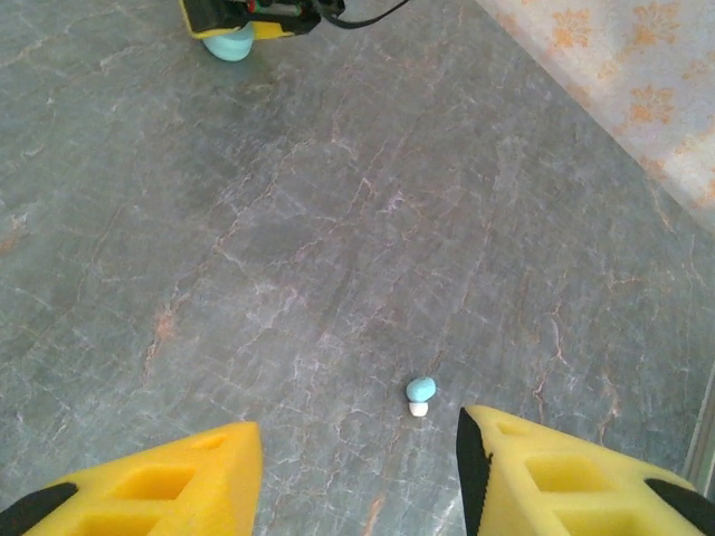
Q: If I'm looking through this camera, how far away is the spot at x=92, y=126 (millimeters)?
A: about 299 mm
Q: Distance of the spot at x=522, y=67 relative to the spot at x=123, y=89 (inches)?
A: about 18.2 in
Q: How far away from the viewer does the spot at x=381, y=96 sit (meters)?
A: about 0.424 m
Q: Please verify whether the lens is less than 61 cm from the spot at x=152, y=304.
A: yes
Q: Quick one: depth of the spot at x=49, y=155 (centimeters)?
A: about 28.0 cm
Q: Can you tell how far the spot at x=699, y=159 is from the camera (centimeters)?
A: about 55.8 cm
